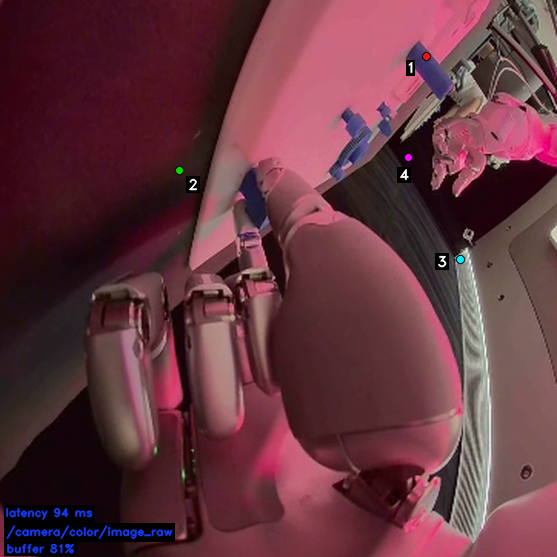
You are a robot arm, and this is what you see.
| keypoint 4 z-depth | 219.7 cm |
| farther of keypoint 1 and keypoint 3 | Keypoint 3 |
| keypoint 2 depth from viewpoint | 8.0 cm |
